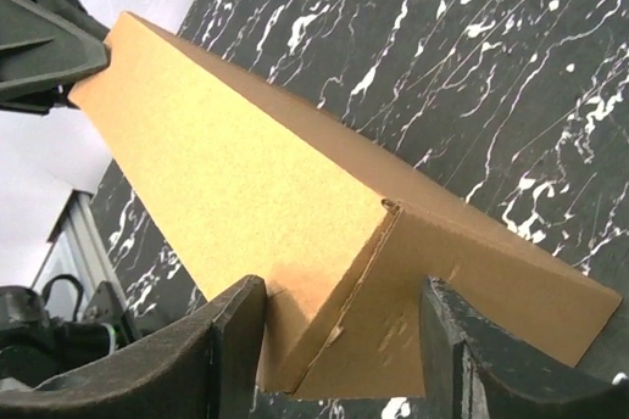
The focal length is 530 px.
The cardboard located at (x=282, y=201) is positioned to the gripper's left.
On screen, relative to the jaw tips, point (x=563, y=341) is lower.
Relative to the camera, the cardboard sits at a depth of 16 centimetres.
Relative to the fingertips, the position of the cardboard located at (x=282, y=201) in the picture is higher.
